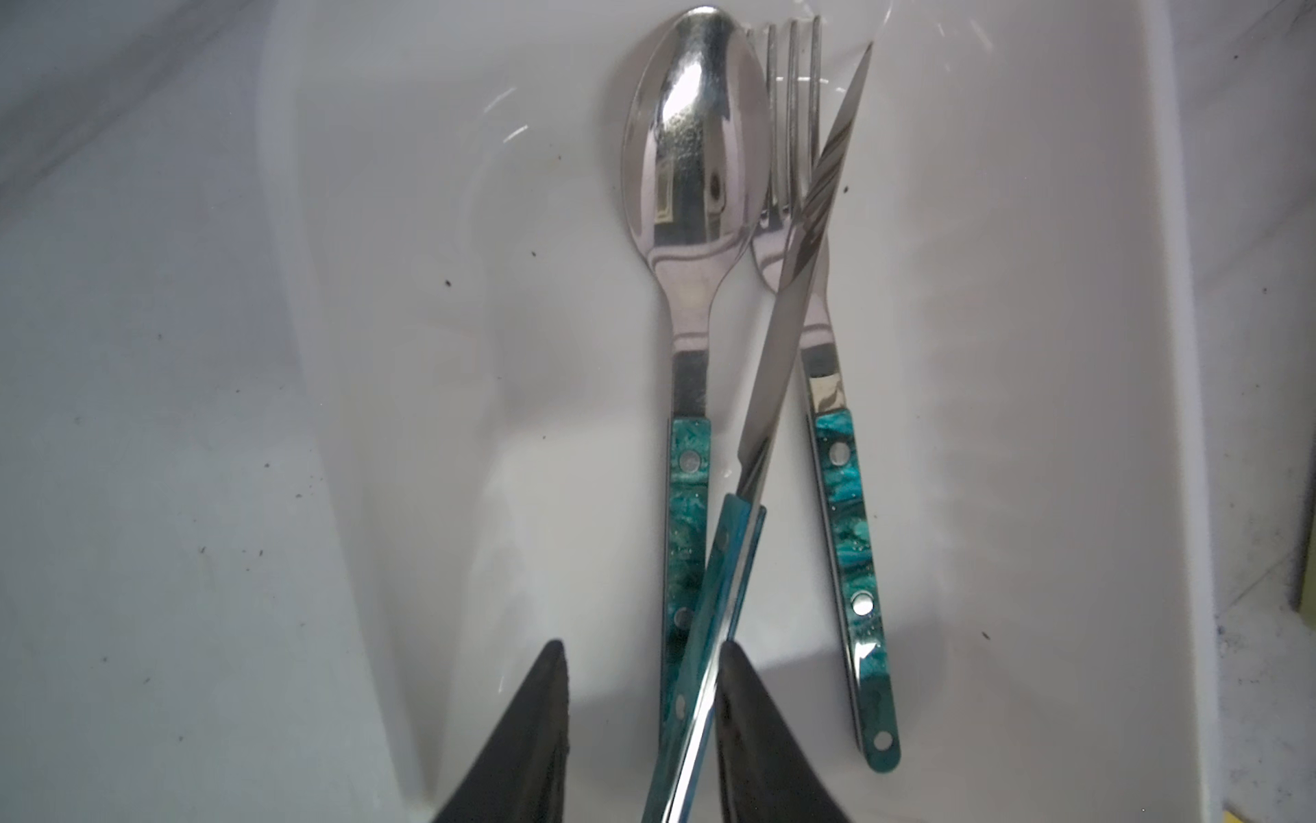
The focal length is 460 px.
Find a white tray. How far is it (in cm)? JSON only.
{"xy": [441, 115], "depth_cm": 13.5}
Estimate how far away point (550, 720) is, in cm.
7.5
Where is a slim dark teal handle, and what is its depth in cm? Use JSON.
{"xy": [833, 426], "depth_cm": 14.4}
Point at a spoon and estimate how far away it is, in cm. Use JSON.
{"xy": [696, 124], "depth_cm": 12.9}
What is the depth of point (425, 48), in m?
0.133
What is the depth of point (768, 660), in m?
0.157
